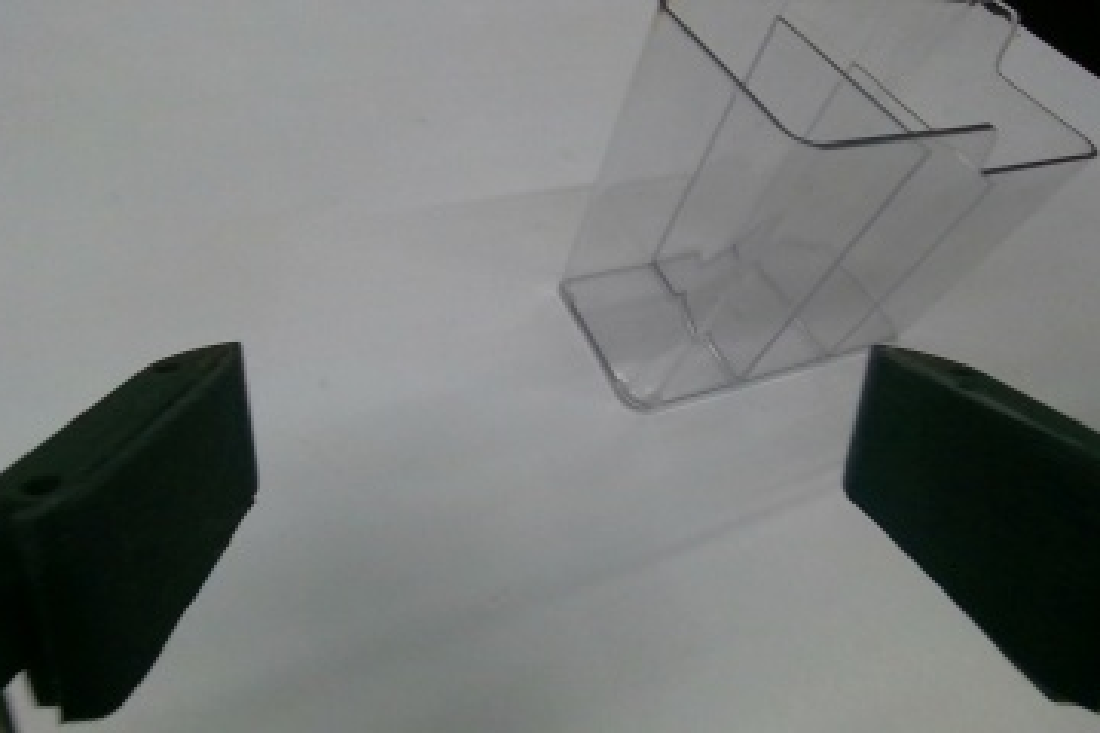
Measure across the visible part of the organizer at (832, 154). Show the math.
Real size ≈ 14.2 cm
Edges: (582, 229), (1030, 98)
Apparent size = sqrt((1030 - 582)^2 + (229 - 98)^2) = 467 px
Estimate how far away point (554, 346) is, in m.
0.222
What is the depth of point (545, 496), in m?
0.189
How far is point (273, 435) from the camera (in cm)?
18.4
